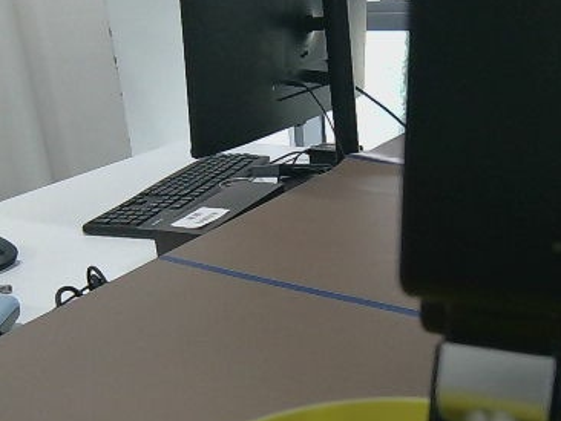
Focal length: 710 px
Under 40 cm from the camera, point (134, 276)? Answer yes or no. Answer: no
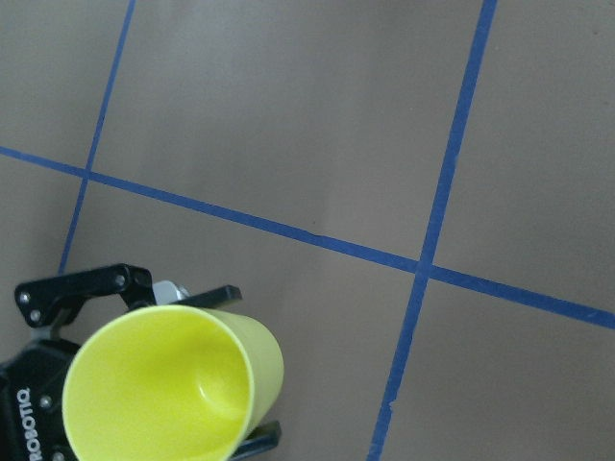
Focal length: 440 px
Under 70 cm from the camera, point (412, 315)? Answer yes or no. Answer: yes
